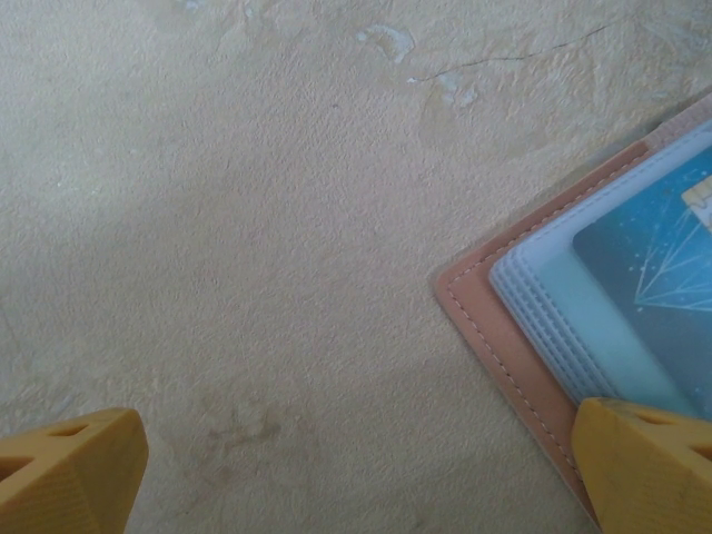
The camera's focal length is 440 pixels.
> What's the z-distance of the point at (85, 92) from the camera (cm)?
12.5 cm
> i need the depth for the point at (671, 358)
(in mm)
87 mm
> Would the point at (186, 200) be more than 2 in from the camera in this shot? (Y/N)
Y
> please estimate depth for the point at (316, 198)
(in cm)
11.1 cm
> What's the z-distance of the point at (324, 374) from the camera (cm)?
10.5 cm
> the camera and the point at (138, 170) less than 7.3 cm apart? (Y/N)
N
